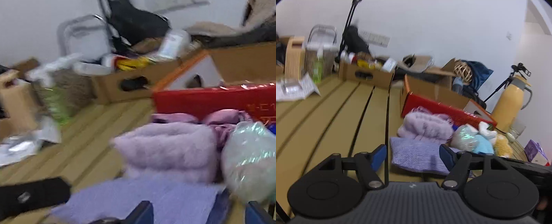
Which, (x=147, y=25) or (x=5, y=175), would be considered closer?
(x=5, y=175)

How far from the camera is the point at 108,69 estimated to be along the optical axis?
2.111 ft

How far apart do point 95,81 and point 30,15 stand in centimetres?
106.1

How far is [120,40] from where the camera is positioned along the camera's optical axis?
3.287 ft

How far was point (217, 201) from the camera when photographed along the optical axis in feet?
0.675

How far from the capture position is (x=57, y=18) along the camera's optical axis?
1.372 metres

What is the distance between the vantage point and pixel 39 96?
25.21 inches

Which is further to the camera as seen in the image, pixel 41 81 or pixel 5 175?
pixel 41 81

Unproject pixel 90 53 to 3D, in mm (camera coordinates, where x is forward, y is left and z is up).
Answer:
(1363, 237, 281)

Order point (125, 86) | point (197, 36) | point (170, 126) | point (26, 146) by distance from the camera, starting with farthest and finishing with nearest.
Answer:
point (197, 36) → point (125, 86) → point (26, 146) → point (170, 126)

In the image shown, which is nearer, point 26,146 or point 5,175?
point 5,175

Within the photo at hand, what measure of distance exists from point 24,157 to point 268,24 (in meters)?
0.554

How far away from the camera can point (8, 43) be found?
1.586m

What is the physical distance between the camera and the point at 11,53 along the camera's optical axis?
5.258 feet

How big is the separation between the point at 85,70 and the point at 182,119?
0.332 m

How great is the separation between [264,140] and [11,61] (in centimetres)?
170.7

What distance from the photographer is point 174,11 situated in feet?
3.651

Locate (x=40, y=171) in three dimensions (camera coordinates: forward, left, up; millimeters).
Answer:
(426, 156, -88)

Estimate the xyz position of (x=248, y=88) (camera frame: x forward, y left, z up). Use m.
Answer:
(0.286, -0.115, 0.026)

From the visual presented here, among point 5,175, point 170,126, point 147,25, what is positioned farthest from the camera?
point 147,25

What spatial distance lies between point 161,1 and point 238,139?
3.337ft

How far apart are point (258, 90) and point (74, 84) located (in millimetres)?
467

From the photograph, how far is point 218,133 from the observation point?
26.5cm
